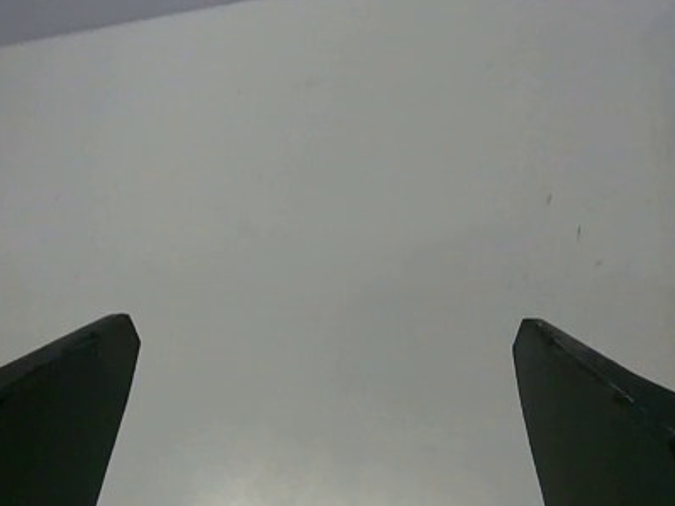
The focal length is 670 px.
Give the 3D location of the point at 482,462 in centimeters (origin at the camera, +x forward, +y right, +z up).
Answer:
(43.1, 9.4, -13.6)

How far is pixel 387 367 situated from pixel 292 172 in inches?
8.35

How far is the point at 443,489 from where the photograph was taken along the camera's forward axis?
43.1 centimetres

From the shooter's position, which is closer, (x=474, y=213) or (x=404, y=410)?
(x=404, y=410)

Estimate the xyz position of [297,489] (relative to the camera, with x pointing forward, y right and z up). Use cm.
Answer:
(46.4, -2.8, -16.4)

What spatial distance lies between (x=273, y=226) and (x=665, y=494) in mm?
517

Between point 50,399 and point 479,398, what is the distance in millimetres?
377

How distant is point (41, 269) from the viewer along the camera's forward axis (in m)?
0.658

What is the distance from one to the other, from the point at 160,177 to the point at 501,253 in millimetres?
350

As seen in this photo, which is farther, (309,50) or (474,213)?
(309,50)

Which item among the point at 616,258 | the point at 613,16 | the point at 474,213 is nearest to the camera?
the point at 616,258

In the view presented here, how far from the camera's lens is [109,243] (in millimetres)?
643

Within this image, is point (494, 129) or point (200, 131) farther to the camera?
point (200, 131)

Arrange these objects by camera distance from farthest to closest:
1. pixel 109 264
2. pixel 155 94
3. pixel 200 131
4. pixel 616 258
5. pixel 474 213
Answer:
pixel 155 94 > pixel 200 131 > pixel 109 264 > pixel 474 213 > pixel 616 258

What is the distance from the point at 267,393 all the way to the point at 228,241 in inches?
5.92

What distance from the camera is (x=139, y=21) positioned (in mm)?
821

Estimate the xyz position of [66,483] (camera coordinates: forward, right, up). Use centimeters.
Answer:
(11.7, -4.8, -4.0)

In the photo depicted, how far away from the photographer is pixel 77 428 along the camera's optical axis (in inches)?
4.76

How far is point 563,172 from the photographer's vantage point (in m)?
0.512

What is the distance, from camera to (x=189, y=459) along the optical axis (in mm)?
505

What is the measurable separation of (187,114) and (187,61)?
8.1 cm

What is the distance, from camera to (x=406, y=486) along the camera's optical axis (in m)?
0.440

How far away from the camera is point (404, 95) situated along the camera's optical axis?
0.605 metres
